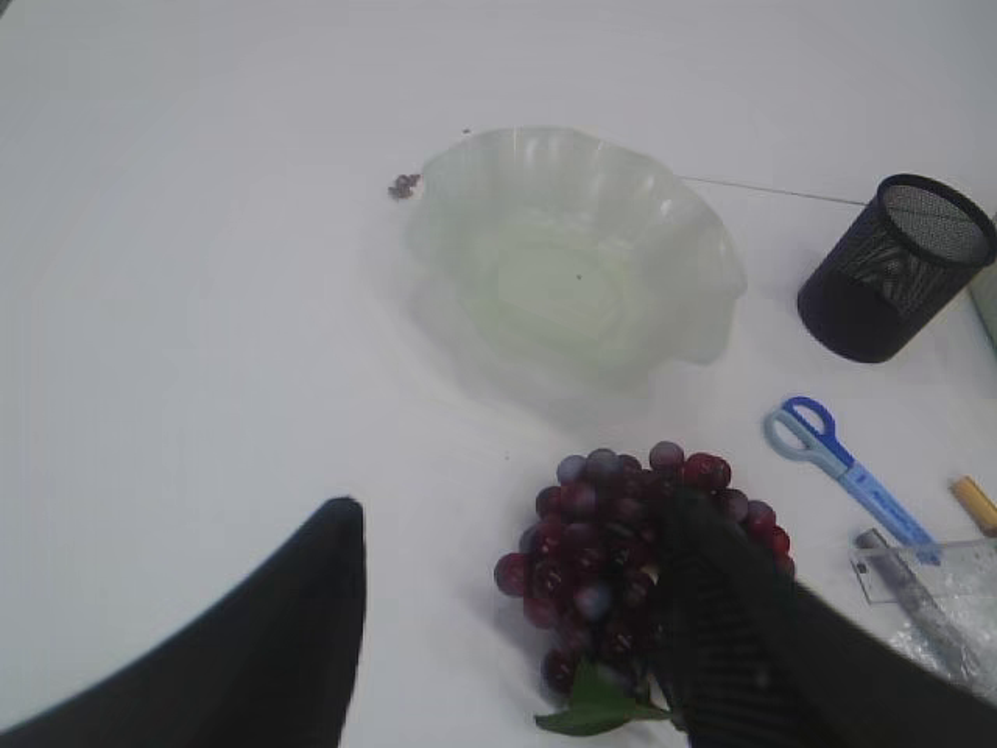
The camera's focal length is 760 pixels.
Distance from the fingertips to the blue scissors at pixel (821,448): 15.8 inches.
